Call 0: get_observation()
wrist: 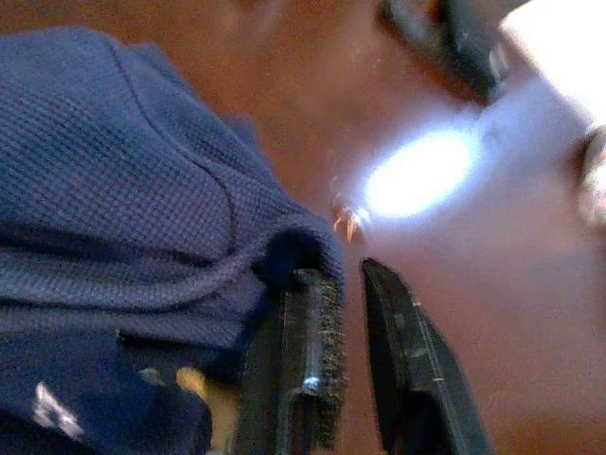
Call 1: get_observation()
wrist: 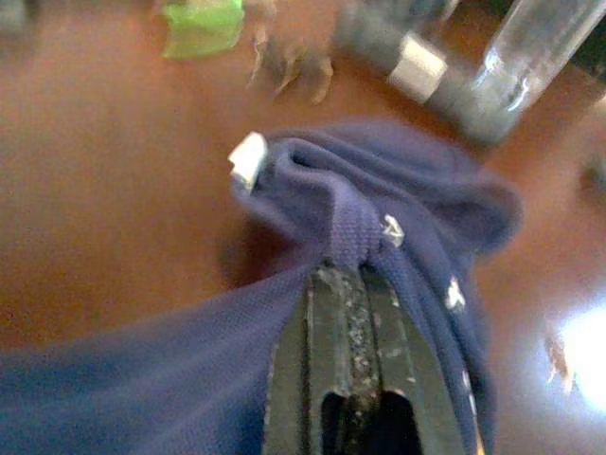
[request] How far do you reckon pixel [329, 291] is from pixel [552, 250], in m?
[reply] ~0.247 meters
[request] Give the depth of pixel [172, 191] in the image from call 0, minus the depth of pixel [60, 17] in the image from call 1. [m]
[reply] -0.235 meters
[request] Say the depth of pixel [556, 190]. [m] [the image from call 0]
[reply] ~0.353 meters
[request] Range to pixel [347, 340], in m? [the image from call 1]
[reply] ~0.073 meters
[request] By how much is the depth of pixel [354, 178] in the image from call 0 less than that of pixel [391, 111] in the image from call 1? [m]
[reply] 0.118 meters
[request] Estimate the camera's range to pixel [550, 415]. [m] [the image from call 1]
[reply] ~0.191 meters
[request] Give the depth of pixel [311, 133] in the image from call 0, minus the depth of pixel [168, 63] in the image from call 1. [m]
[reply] -0.101 meters
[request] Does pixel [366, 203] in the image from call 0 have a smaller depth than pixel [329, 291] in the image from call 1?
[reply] no
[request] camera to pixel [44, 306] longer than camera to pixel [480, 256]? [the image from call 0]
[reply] no
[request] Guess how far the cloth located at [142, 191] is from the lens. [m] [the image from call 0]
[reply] ~0.090 meters
